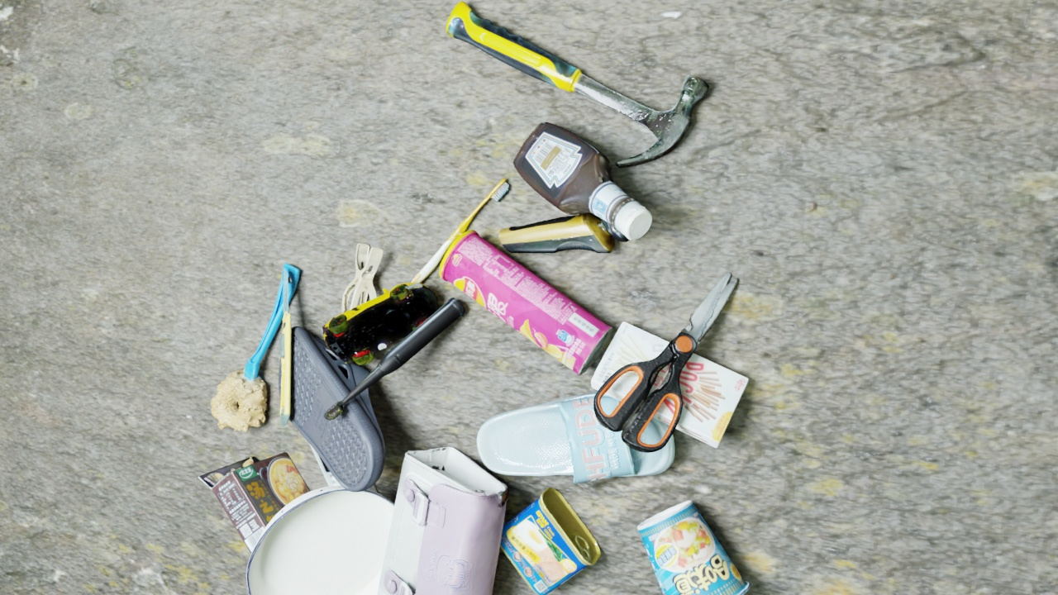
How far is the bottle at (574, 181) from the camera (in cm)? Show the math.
Edge pixels: (526, 139), (648, 231)
Actual size across the view ≈ 17.0 cm
Apparent size = √((648 - 526)² + (231 - 139)²) = 153 px
Focal length ≈ 760 px
Depth = focal length × actual size / apparent size = 760 × 17.0 / 153 = 84.4 cm
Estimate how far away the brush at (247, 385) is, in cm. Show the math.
Edge pixels: (285, 263), (246, 430)
Actual size across the view ≈ 23.8 cm
Apparent size = √((285 - 246)² + (430 - 263)²) = 171 px
Depth = focal length × actual size / apparent size = 760 × 23.8 / 171 = 105.8 cm
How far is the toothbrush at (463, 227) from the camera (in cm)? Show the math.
Edge pixels: (508, 181), (411, 285)
Actual size across the view ≈ 17.9 cm
Apparent size = √((508 - 411)² + (285 - 181)²) = 142 px
Depth = focal length × actual size / apparent size = 760 × 17.9 / 142 = 95.8 cm
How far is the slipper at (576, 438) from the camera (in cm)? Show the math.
Edge pixels: (480, 460), (673, 438)
Actual size across the view ≈ 22.9 cm
Apparent size = √((673 - 480)² + (460 - 438)²) = 194 px
Depth = focal length × actual size / apparent size = 760 × 22.9 / 194 = 89.7 cm
